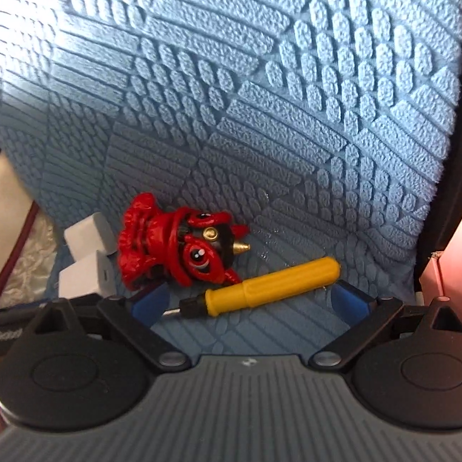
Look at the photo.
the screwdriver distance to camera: 16.7 cm
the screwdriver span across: 2.0 cm
